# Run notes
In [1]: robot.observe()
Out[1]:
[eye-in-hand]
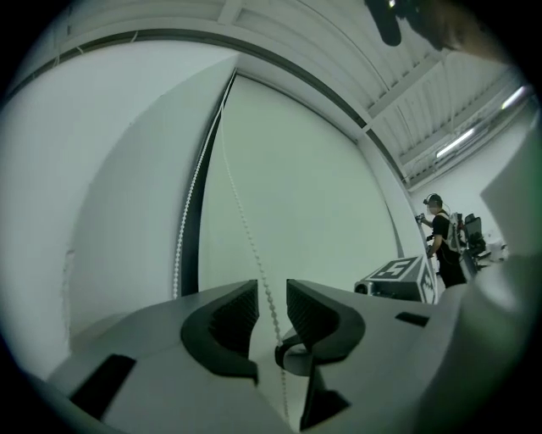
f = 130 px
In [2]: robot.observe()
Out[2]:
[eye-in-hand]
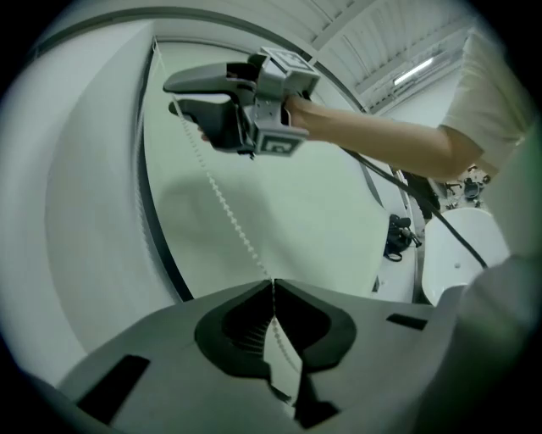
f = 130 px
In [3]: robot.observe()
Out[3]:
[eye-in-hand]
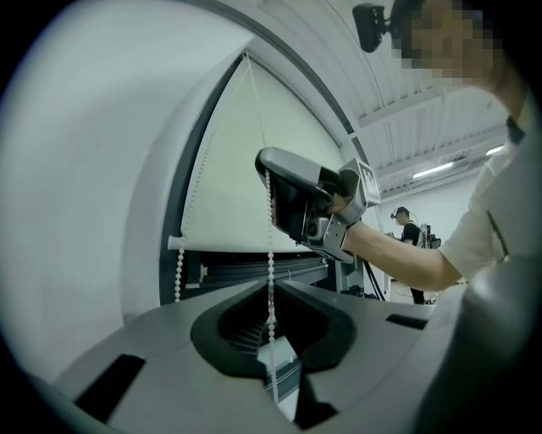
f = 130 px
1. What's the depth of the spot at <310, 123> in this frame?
818 millimeters
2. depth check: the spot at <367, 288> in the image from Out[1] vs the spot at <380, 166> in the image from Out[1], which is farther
the spot at <380, 166> in the image from Out[1]
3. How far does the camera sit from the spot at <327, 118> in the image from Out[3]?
1021 millimeters
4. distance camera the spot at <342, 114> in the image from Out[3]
1091 millimeters
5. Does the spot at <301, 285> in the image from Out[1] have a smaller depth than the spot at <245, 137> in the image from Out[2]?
yep
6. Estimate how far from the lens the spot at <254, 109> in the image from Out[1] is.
428 millimeters
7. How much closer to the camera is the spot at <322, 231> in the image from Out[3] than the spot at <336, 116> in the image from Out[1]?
767 millimeters
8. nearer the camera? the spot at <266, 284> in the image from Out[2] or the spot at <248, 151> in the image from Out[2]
the spot at <266, 284> in the image from Out[2]
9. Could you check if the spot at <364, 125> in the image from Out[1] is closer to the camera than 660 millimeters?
nope
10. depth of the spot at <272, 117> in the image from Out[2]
109 millimeters
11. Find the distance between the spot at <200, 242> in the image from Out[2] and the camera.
197 millimeters
